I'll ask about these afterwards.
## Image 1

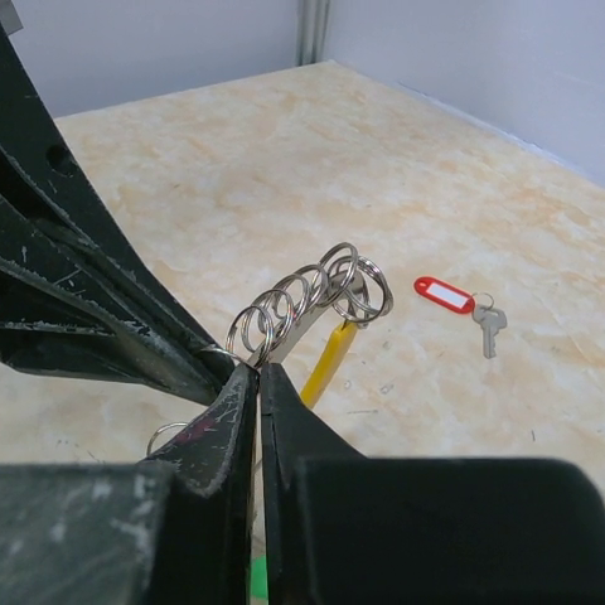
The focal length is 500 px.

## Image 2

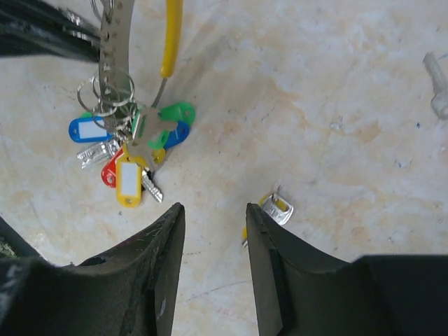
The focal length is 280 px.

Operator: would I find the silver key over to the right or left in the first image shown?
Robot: right
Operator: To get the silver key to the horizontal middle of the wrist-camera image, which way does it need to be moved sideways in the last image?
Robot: right
